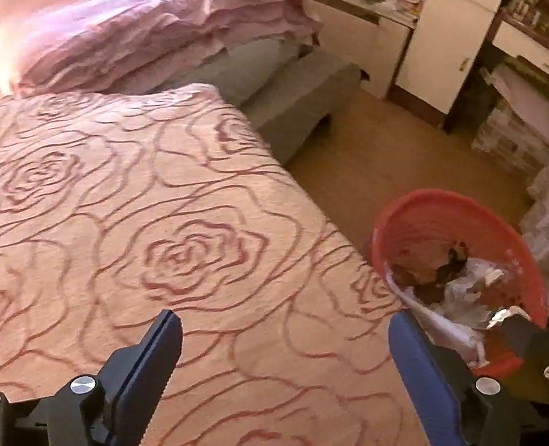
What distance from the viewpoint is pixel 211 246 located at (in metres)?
0.220

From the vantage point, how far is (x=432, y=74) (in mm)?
1294

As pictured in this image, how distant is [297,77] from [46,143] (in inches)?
32.92

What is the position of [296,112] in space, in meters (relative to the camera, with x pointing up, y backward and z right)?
(0.312, -0.955, 0.061)

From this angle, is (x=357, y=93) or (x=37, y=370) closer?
(x=37, y=370)

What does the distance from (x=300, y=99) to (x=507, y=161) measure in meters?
1.017

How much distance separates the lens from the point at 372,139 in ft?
4.252

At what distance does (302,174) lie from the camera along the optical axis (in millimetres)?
1122

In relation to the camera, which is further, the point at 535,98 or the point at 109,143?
the point at 535,98

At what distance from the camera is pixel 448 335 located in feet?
0.871

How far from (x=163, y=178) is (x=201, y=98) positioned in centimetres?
11.3

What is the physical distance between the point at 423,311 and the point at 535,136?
135.4 centimetres

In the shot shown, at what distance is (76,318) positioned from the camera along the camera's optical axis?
0.175 m

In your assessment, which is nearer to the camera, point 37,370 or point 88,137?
point 37,370

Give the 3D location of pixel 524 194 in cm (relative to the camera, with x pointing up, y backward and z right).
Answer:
(13.2, -124.5, 109.3)

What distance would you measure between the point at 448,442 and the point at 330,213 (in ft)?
3.247

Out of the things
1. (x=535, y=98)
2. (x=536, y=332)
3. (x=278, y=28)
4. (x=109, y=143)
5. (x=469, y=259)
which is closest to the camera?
(x=536, y=332)

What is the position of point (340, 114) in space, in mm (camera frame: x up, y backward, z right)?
(396, -1221, 239)

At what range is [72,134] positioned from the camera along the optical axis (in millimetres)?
272

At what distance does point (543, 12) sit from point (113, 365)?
1773 millimetres

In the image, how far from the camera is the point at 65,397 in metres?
0.064

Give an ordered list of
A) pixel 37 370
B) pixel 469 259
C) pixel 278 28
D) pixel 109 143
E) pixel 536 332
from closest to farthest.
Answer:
1. pixel 536 332
2. pixel 37 370
3. pixel 109 143
4. pixel 469 259
5. pixel 278 28

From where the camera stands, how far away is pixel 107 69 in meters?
0.544
